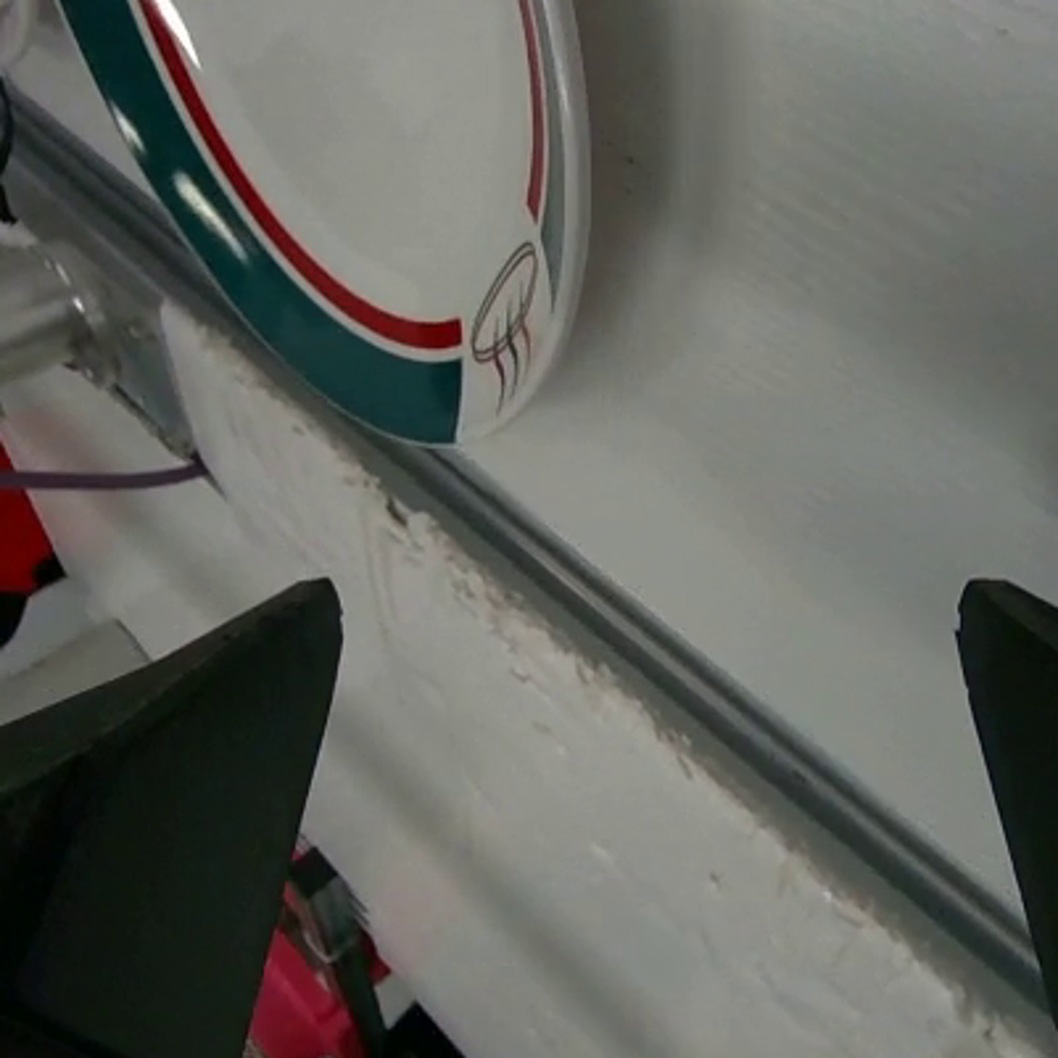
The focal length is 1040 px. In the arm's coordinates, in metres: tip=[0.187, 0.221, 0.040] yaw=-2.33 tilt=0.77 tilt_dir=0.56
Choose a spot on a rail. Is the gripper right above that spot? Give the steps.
Rail: pixel (724, 705)
Where the gripper would land: (857, 437)
Error right in the picture ≈ -0.029 m
Error up in the picture ≈ -0.102 m
Picture right, in the arm's axes = (cos(yaw), sin(yaw)) = (cos(-2.33), sin(-2.33)) = (-0.688, -0.725)
Picture up, in the arm's axes = (-sin(yaw), cos(yaw)) = (0.725, -0.688)
Move = error right × picture right + error up × picture up = -0.029 × (-0.688, -0.725) + (-0.102) × (0.725, -0.688) = (-0.054, 0.091) m
Goal = tip + move = (0.187, 0.221) + (-0.054, 0.091) = (0.133, 0.312) m
Distance to move = √((-0.054)² + 0.091²) = 0.106 m
Lined up (within 0.02 m)? 0.106 ≥ 0.02, so no
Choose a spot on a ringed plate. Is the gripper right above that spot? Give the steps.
Ringed plate: pixel (304, 122)
Where the gripper would land: (857, 437)
Error right in the picture ≈ -0.166 m
Error up in the picture ≈ 0.015 m
Picture right, in the arm's axes = (cos(yaw), sin(yaw)) = (cos(-2.33), sin(-2.33)) = (-0.688, -0.725)
Picture up, in the arm's axes = (-sin(yaw), cos(yaw)) = (0.725, -0.688)
Move = error right × picture right + error up × picture up = -0.166 × (-0.688, -0.725) + 0.015 × (0.725, -0.688) = (0.125, 0.110) m
Goal = tip + move = (0.187, 0.221) + (0.125, 0.110) = (0.312, 0.331) m
Distance to move = √(0.125² + 0.110²) = 0.167 m
Lined up (within 0.02 m)? 0.167 ≥ 0.02, so no
